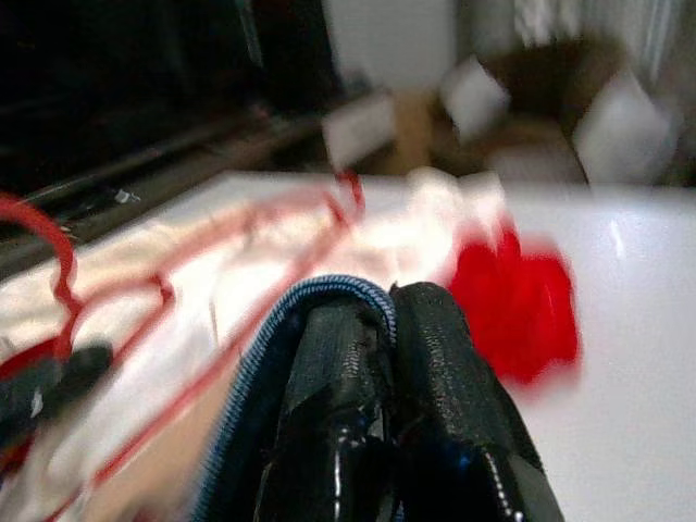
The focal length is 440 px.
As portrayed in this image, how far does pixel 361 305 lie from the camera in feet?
0.258

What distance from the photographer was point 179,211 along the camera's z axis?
802mm

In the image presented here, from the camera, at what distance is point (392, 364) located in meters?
0.070

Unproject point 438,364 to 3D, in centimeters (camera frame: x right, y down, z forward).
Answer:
(1.4, 1.6, 6.5)

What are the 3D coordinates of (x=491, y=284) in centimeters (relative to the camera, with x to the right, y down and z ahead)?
(10.9, 2.1, 32.8)

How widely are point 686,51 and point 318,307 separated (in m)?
1.282

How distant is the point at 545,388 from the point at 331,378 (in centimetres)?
27.5

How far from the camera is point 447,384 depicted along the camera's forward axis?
0.061 metres

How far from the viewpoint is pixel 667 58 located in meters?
1.058

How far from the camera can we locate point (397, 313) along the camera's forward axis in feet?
0.262

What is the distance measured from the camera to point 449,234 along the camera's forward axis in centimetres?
40.0

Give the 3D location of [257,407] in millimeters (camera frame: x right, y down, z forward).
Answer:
(-15, 26, 76)

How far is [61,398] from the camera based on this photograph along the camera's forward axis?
233 mm

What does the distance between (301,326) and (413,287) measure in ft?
0.075

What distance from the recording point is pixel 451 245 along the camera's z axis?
14.96 inches
